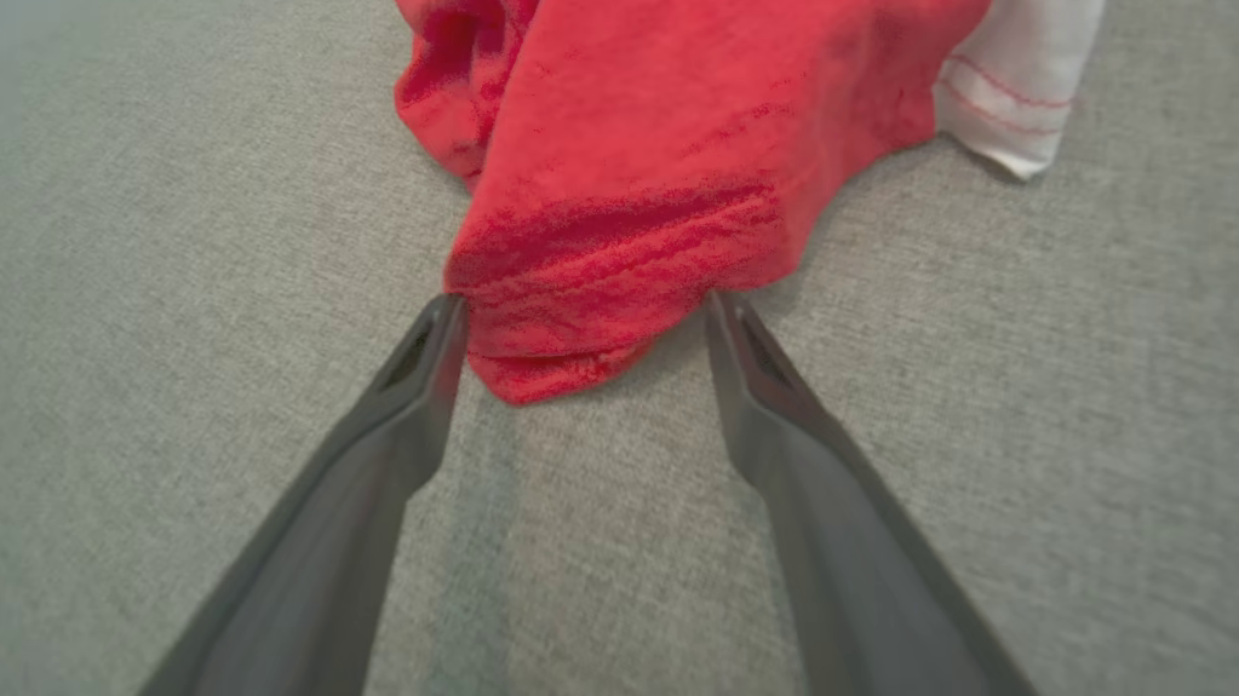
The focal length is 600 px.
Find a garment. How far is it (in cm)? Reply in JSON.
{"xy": [653, 110], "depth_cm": 9.3}
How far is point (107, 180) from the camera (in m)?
0.210
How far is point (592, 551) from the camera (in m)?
0.099
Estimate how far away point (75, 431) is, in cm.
15.0
